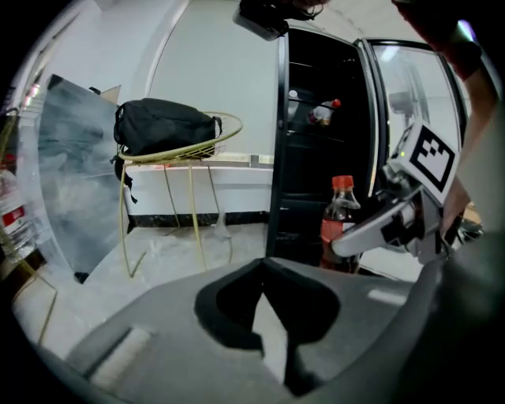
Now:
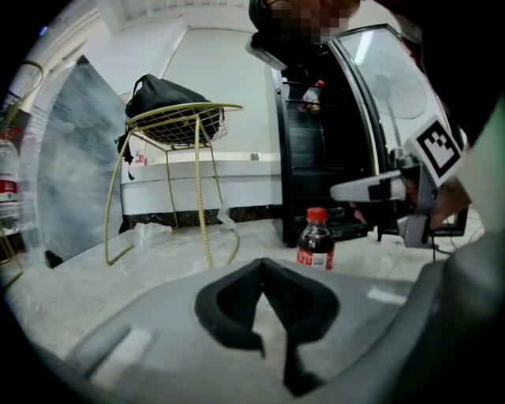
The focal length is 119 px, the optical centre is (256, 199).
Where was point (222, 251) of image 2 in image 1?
[217, 263]
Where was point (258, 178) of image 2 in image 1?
[253, 186]
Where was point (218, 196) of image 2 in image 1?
[214, 202]
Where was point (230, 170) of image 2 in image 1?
[227, 178]
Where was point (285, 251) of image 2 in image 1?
hidden
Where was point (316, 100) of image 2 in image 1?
[326, 118]
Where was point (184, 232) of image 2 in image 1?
[185, 234]
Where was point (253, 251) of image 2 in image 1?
hidden
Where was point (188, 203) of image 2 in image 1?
[187, 206]
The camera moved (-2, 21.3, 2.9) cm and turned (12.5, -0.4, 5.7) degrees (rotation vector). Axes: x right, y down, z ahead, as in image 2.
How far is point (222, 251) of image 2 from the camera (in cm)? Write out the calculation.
Match in image 1: (217, 263)
Lens distortion: too large to triangulate
Depth ≈ 35.6 cm
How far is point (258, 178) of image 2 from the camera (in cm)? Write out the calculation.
Match in image 1: (253, 186)
Lens distortion: small
Without the rotation = (253, 186) rotated by (-12.5, 0.4, -5.7) degrees = (254, 212)
Disparity in y = 212 - 178 = 34 px
Pixels from centre = 212 - 199 = 13 px
Depth = (focal length × move down - pixels from centre × move ahead) / disparity = (119 × 21.3 - 13 × 2.9) / 34 = (2534.7 - 37.7) / 34 = 2497 / 34 = 73.4 cm
